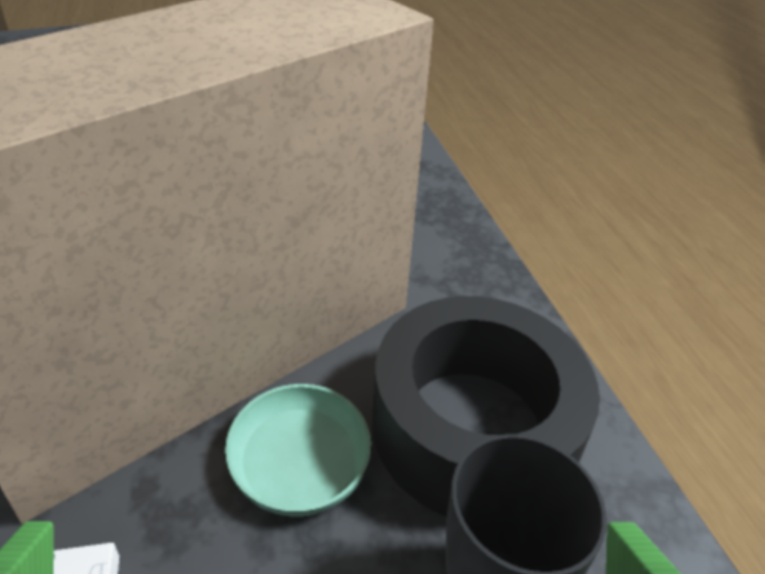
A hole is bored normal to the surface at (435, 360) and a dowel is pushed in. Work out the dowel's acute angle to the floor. 0 deg
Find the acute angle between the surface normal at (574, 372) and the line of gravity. 0 deg
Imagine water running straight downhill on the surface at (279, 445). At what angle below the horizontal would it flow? 0 deg
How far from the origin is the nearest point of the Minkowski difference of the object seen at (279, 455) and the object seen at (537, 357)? 4 mm
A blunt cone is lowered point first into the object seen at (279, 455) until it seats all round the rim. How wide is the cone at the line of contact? 72 mm
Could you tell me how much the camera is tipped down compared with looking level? 43 deg
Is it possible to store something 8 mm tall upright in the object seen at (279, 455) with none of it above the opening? yes
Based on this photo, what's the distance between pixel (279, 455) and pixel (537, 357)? 151 mm
